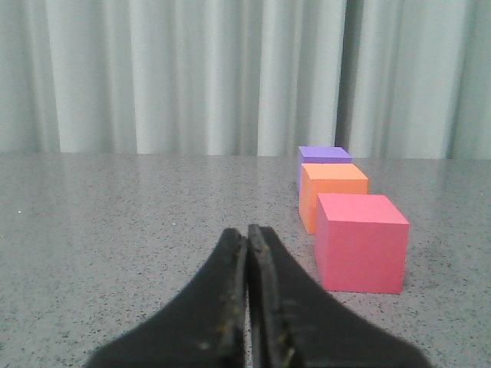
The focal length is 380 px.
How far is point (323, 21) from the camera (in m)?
0.665
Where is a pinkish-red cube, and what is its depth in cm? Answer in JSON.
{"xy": [362, 233], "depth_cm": 28.3}
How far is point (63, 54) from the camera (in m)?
0.665
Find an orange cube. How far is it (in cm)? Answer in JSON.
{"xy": [321, 178], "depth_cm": 37.8}
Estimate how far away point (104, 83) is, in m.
0.712
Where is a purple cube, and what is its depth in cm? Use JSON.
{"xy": [309, 155], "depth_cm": 48.1}
